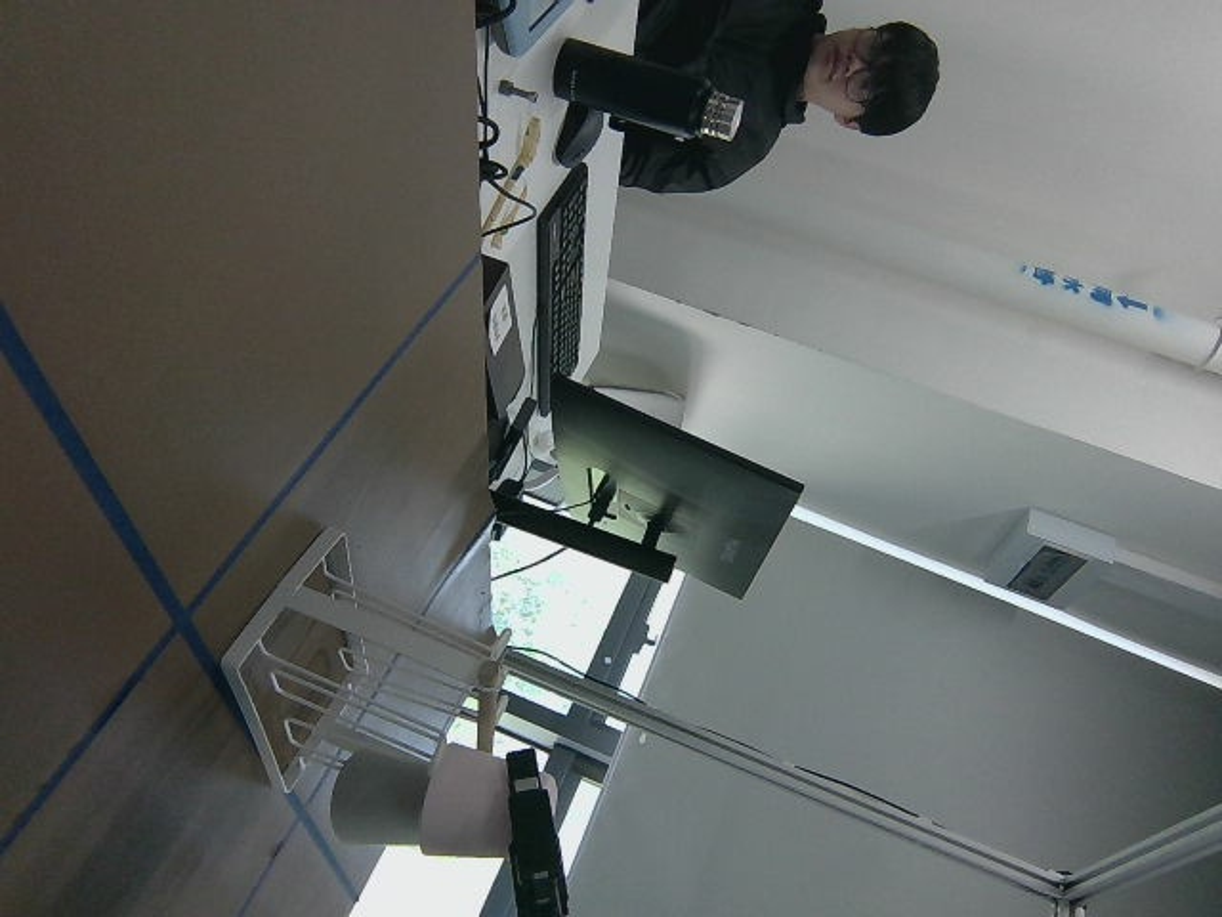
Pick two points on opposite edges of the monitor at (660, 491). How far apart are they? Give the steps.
True span ≈ 31.0 cm
Edge pixels: (556, 444), (772, 541)
Span in the image = √((772 - 556)² + (541 - 444)²) = 237 px
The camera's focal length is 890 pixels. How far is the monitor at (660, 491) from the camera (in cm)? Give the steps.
Distance from the camera = focal length × true span / span in the image = 890 × 31.0 / 237 = 116.4 cm
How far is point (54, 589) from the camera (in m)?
0.425
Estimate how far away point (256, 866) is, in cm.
79.5
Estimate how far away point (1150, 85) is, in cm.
222.5
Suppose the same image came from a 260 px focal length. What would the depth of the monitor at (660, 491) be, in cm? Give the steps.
Distance from the camera = focal length × true span / span in the image = 260 × 31.0 / 237 = 34.0 cm
